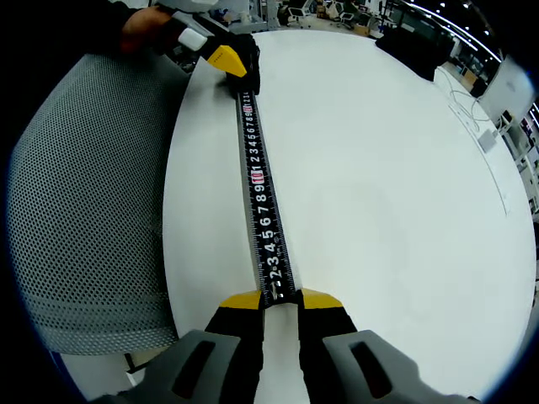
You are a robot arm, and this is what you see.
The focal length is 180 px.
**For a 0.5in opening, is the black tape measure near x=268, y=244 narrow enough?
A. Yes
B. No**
B. No

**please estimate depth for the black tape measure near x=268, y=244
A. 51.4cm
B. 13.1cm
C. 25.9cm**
B. 13.1cm

